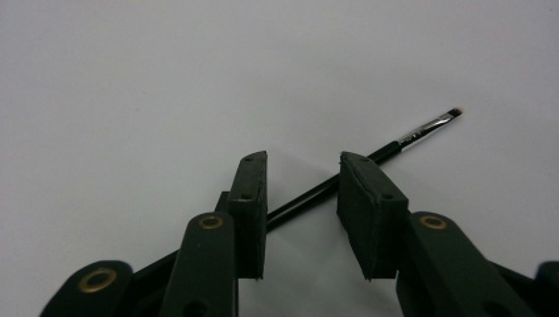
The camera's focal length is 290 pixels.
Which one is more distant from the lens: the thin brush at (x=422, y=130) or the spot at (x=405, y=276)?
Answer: thin brush at (x=422, y=130)
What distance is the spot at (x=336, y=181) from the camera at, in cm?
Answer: 11.3
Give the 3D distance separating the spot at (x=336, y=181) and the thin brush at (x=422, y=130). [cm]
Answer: 4.7
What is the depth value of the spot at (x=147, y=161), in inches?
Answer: 4.7
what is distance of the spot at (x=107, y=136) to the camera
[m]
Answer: 0.124
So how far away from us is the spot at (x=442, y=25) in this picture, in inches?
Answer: 6.0
